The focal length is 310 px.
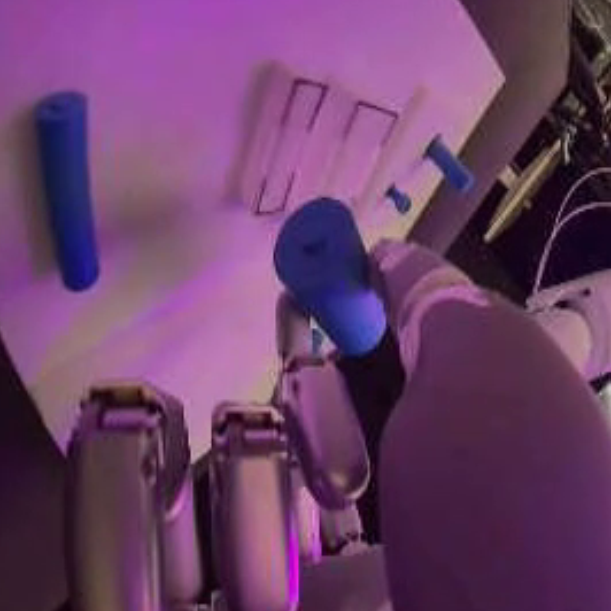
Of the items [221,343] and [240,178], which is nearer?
[240,178]

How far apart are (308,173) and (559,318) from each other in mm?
333

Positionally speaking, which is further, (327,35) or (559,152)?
(559,152)

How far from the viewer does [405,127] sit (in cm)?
19.7

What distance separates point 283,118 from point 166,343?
116 mm

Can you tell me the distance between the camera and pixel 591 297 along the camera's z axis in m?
0.277

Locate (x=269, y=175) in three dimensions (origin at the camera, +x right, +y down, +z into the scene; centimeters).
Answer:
(-1.7, -4.6, 13.6)

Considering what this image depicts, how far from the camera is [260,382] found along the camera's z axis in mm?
327

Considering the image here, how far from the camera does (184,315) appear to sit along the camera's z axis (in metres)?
0.171

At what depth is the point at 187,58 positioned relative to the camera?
3.55 inches

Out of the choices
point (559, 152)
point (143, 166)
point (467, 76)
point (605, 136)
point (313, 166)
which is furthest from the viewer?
point (559, 152)

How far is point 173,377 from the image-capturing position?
0.195m

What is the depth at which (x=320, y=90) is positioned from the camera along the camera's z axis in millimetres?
119

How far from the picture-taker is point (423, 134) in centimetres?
22.0

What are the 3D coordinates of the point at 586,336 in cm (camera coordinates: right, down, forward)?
(33.3, 1.6, 26.7)

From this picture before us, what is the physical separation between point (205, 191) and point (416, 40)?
0.130 meters

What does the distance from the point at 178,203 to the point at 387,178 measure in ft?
0.522

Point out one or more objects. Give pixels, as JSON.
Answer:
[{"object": "board", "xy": [171, 3]}]
